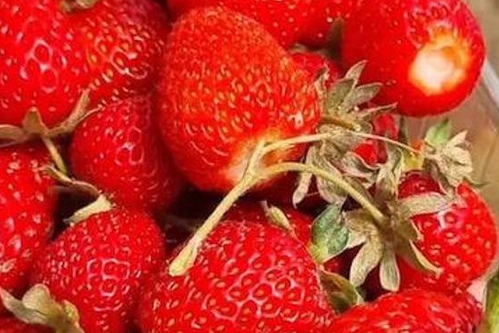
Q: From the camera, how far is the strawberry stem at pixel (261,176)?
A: 31.6 cm
